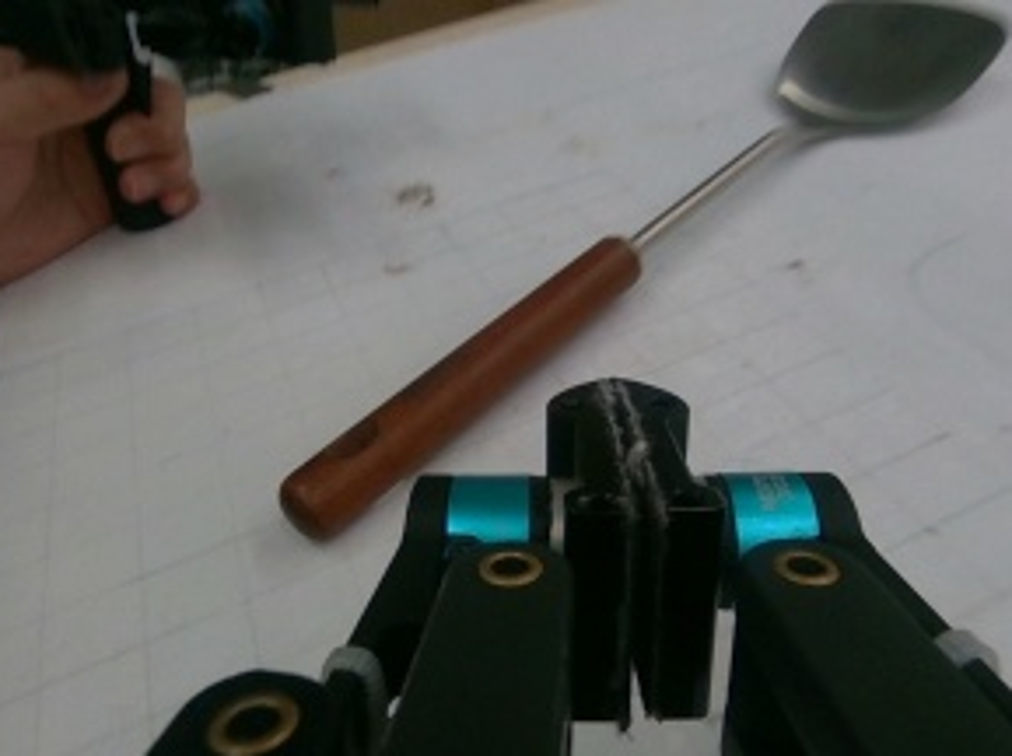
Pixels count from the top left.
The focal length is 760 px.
Input: need width of the brown wooden handle
Options: 1.7 centimetres | 2.7 centimetres
Output: 1.7 centimetres
Input: Let me check the distance from the spoon at (884,61) to the brown wooden handle at (386,446).
Options: 15.2 centimetres | 26.8 centimetres
Output: 26.8 centimetres
Input: Checking: how far is the spoon at (884,61) from my camera right now?
Options: 31.2 centimetres | 65.0 centimetres
Output: 31.2 centimetres
Input: Which sits in front relative to the camera, the thin metal shaft or the brown wooden handle?
Options: the thin metal shaft | the brown wooden handle
Output: the brown wooden handle
